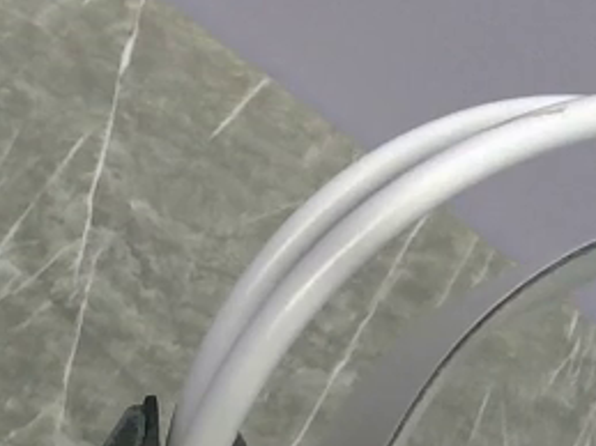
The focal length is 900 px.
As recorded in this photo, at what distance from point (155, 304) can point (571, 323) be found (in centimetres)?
36.3

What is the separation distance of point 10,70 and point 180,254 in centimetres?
13.1

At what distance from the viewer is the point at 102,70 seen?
1.640 feet

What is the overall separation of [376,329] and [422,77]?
0.156 m

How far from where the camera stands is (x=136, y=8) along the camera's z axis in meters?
0.528

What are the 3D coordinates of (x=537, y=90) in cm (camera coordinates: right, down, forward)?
(13.6, -7.4, 53.9)

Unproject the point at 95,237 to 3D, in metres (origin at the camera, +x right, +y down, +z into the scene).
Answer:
(-0.106, 0.008, 0.466)

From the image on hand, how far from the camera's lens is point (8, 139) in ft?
1.482

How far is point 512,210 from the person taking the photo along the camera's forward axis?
25.09 inches

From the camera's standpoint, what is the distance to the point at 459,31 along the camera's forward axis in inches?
20.35

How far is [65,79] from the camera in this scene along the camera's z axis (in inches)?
19.03

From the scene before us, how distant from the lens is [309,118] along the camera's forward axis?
587 mm

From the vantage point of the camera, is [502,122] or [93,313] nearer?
[502,122]

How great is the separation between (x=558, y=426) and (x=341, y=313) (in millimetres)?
211

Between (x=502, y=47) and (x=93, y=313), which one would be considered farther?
(x=502, y=47)

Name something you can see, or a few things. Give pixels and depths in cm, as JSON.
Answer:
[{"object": "white headband", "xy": [461, 171], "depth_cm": 12.5}]

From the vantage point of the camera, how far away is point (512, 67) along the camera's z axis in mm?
530
